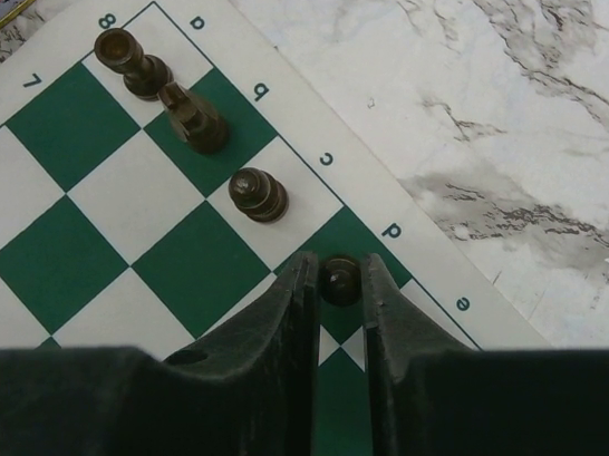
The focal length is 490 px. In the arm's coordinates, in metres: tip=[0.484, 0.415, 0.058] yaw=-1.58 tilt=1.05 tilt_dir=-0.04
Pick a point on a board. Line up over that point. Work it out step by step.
Board: pixel (71, 241)
Spot straight below the gripper: (341, 264)
Offset right in the picture ≈ -0.099 m
Offset up in the picture ≈ 0.010 m
Picture right, in the arm's axes = (cos(yaw), sin(yaw)) = (cos(-1.58), sin(-1.58)) = (-0.009, -1.000)
Picture up, in the arm's axes = (-sin(yaw), cos(yaw)) = (1.000, -0.009)
Move = offset right · picture right + offset up · picture up = -0.099 · (-0.009, -1.000) + 0.010 · (1.000, -0.009) = (0.011, 0.099) m
Target = tip + move = (0.484, 0.415) + (0.011, 0.099) = (0.495, 0.514) m
Distance to move = √(0.011² + 0.099²) = 0.100 m
Already lined up (within 0.02 m)? 0.100 ≥ 0.02, so no
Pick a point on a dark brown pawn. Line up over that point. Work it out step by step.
Dark brown pawn: pixel (255, 191)
Spot straight below the gripper: (341, 264)
Offset right in the picture ≈ -0.025 m
Offset up in the picture ≈ 0.021 m
Picture right, in the arm's axes = (cos(yaw), sin(yaw)) = (cos(-1.58), sin(-1.58)) = (-0.009, -1.000)
Picture up, in the arm's axes = (-sin(yaw), cos(yaw)) = (1.000, -0.009)
Move = offset right · picture right + offset up · picture up = -0.025 · (-0.009, -1.000) + 0.021 · (1.000, -0.009) = (0.021, 0.025) m
Target = tip + move = (0.484, 0.415) + (0.021, 0.025) = (0.505, 0.440) m
Distance to move = √(0.021² + 0.025²) = 0.033 m
Already lined up (within 0.02 m)? 0.033 ≥ 0.02, so no
